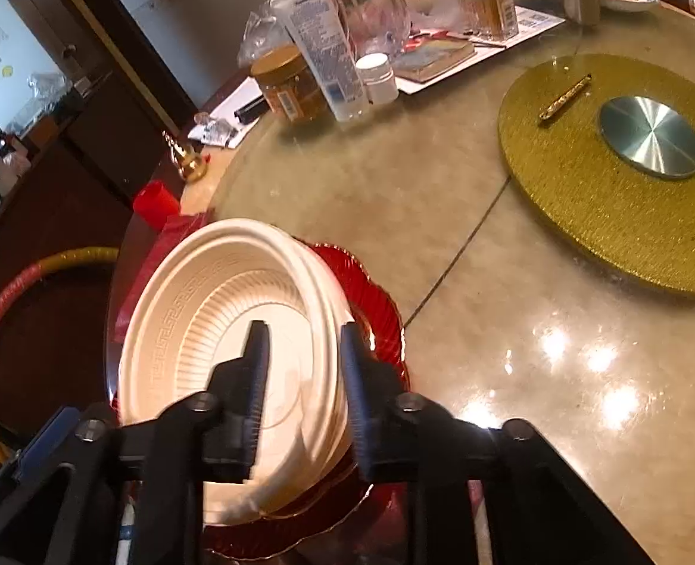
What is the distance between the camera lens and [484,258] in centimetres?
26.9

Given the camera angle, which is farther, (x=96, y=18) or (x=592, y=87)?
(x=96, y=18)

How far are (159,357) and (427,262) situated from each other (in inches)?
8.03

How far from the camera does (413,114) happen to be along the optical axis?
1.259ft

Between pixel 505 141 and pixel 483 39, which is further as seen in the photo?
pixel 483 39

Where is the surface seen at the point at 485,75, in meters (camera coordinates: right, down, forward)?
(0.180, -0.247, 0.381)

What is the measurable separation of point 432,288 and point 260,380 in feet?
0.64

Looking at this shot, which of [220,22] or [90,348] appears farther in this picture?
[220,22]

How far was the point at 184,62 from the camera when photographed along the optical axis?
146.1cm

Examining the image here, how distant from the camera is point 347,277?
20.3 cm

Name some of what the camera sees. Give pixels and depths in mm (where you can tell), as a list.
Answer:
- bowl (200, 328): 214 mm
- gold round mat (635, 191)
- red plates (379, 304): 189 mm
- jug (367, 18): 367 mm

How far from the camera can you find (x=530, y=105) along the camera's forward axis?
30.5 centimetres

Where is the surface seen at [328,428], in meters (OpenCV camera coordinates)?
(-0.006, 0.053, 0.127)

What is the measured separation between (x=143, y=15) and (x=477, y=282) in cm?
188.6

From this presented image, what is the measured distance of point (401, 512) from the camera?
18.1 centimetres

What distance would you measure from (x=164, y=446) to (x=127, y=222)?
1273 millimetres

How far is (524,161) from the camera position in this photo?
27.6 cm

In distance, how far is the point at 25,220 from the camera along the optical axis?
73.6 centimetres
